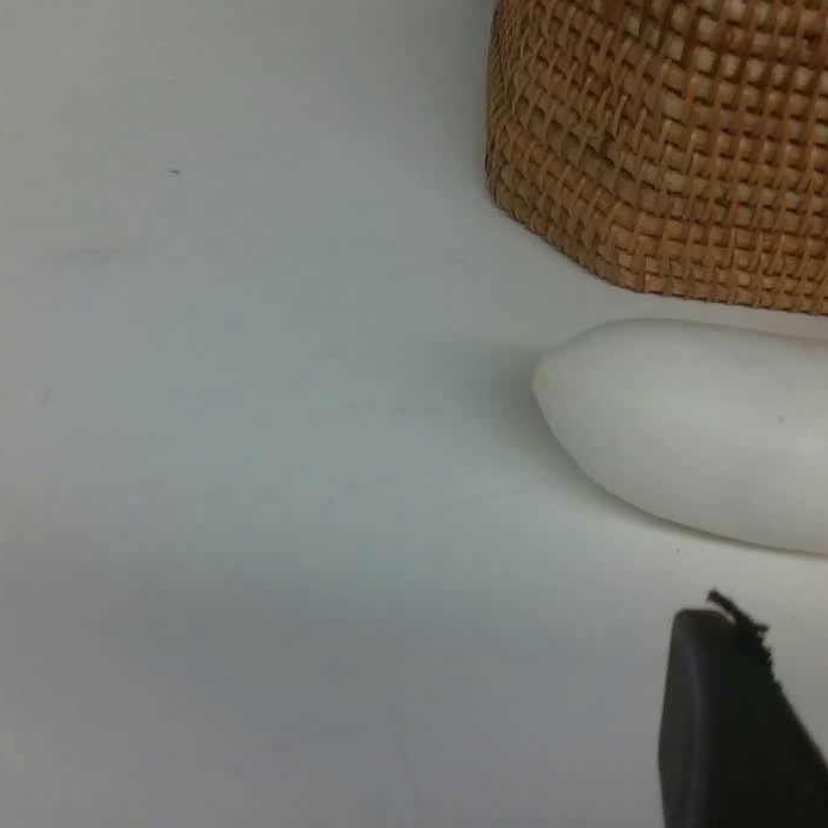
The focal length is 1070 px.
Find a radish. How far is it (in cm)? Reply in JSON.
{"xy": [809, 444], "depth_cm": 24.3}
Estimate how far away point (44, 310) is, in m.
0.29
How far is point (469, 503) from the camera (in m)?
0.27
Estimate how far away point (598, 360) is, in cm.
25.7
